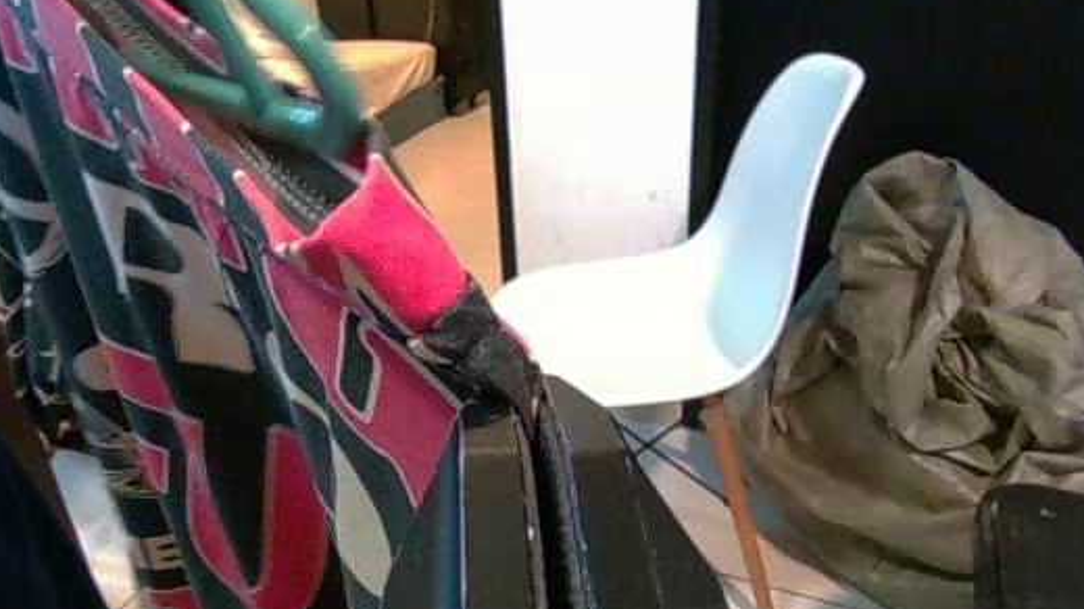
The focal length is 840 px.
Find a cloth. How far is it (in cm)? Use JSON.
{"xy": [945, 368], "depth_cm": 101.0}
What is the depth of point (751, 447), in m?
1.222
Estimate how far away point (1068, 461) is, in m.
0.918
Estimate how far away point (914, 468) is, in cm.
101.1
